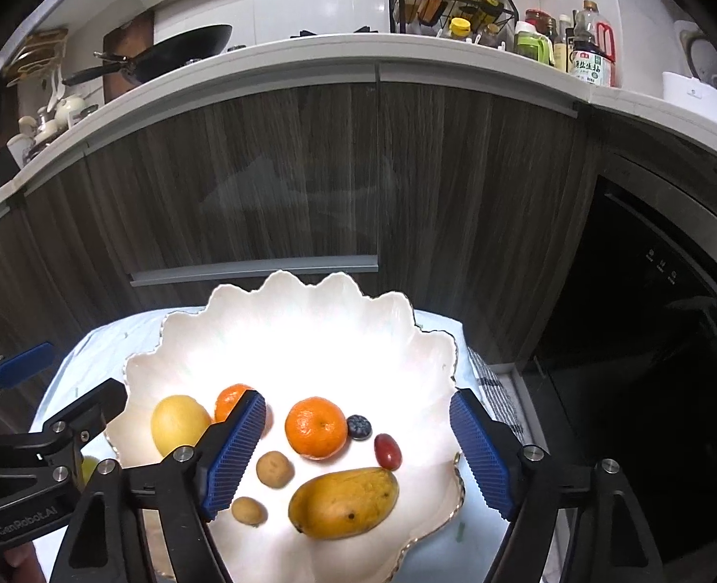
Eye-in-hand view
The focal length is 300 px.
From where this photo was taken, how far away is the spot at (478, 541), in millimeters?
approx. 140mm
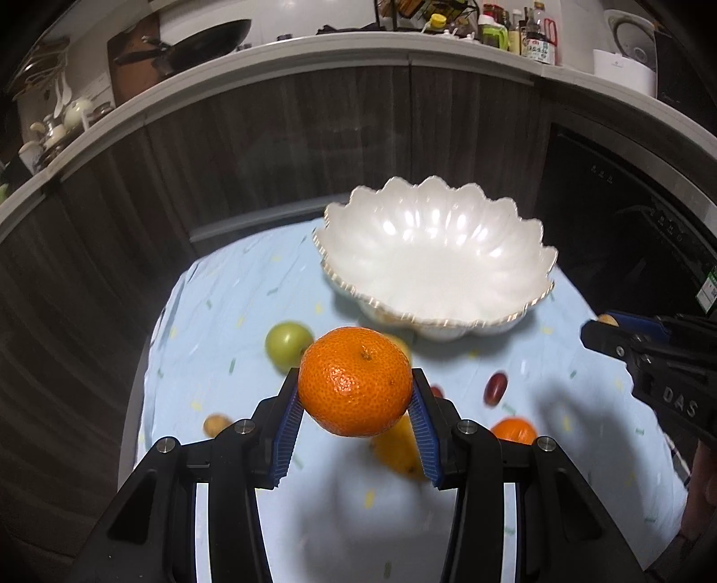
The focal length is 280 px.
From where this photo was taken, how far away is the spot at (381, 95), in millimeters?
approx. 461mm
